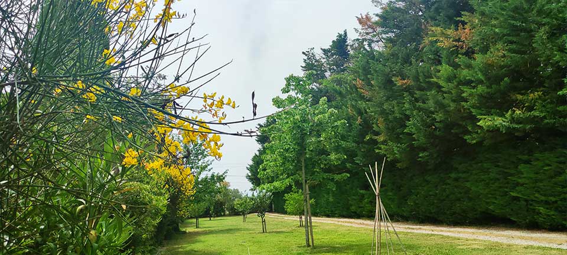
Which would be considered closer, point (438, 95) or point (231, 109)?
point (231, 109)

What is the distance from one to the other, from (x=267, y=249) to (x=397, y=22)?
1154 centimetres

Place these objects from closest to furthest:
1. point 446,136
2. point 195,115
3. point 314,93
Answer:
point 195,115 → point 446,136 → point 314,93

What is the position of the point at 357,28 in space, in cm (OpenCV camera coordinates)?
(383, -514, 1952)

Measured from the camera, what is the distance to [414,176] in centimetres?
1420

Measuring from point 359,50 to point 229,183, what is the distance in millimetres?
22947

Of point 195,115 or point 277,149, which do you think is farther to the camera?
point 277,149

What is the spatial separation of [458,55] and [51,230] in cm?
1251

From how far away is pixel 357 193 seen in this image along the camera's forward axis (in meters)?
17.0

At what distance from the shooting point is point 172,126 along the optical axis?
138cm

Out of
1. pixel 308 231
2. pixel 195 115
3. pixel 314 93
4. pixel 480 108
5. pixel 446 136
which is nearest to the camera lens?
pixel 195 115

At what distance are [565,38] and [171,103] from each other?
9.42m

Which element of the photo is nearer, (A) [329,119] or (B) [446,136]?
(A) [329,119]

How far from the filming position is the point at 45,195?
176cm

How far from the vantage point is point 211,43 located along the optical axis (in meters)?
1.96

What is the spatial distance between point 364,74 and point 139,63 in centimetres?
1626

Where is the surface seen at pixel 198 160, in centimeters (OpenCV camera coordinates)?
(-348, 137, 1554)

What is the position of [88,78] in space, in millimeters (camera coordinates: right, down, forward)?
(-695, -174, 1350)

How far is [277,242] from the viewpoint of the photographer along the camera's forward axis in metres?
10.2

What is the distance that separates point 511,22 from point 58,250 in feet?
34.7

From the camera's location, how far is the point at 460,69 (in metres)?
11.4

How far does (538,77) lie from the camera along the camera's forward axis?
959 cm

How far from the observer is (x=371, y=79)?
53.9 feet
